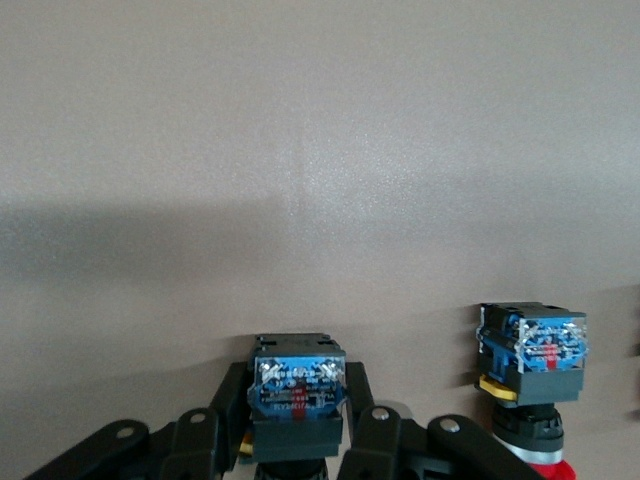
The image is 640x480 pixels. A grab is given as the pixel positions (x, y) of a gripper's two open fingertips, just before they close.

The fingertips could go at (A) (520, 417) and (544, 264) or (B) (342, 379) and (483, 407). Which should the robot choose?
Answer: A

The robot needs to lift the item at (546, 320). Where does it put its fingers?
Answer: [[437, 333], [589, 339]]

